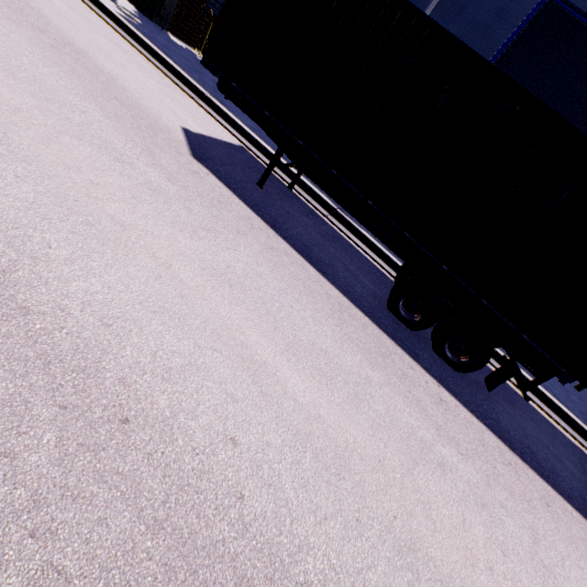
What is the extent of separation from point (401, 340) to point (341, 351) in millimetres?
1803

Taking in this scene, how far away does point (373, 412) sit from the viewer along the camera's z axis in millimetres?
3018

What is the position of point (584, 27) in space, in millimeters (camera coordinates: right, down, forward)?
(8488, -7739, 8555)

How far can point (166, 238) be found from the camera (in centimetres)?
301

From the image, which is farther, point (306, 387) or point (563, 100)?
point (563, 100)

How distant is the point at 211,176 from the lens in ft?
16.2

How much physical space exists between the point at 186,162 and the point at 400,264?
5.55 m

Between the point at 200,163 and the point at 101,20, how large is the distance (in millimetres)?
7470

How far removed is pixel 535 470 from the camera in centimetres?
437

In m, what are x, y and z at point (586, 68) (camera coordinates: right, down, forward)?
(8.74, -6.72, 8.76)

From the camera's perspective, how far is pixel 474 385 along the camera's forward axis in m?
5.40

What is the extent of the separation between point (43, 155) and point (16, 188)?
698 millimetres

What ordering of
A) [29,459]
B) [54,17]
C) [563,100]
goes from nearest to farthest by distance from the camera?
[29,459], [54,17], [563,100]

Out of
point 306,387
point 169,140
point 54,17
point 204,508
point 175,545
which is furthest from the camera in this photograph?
point 54,17

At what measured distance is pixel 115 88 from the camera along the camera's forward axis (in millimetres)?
5168

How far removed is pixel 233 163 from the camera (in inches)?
244

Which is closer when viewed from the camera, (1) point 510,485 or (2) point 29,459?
(2) point 29,459

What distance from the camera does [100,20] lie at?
826 centimetres

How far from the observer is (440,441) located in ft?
11.1

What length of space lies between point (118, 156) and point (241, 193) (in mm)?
2052

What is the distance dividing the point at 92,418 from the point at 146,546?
0.66 metres

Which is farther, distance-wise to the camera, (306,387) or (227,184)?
(227,184)

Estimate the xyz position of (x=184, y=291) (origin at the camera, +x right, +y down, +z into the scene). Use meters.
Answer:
(-0.97, -0.02, 2.62)
